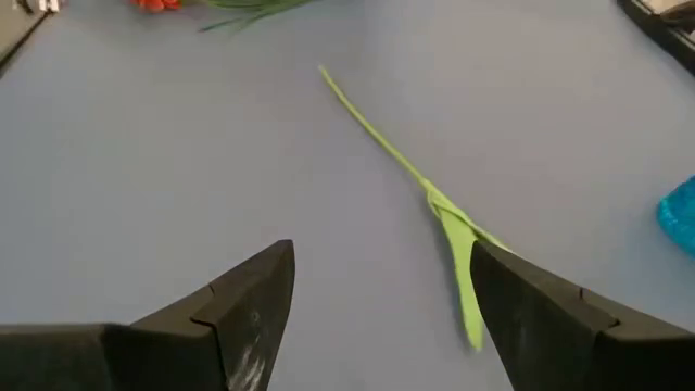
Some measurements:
the stem near <402, 163> left-right relation to gripper = Right.
axial distance tip to the stem near <402, 163> = 19.2cm.
